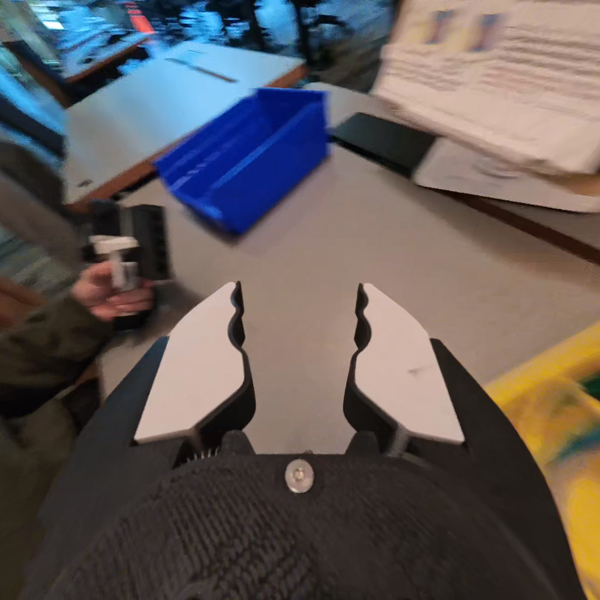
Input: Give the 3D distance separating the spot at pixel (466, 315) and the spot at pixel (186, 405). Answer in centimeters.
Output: 30 cm
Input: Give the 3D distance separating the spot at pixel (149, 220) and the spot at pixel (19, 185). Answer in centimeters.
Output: 119 cm
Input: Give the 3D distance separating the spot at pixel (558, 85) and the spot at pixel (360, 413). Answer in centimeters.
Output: 33 cm
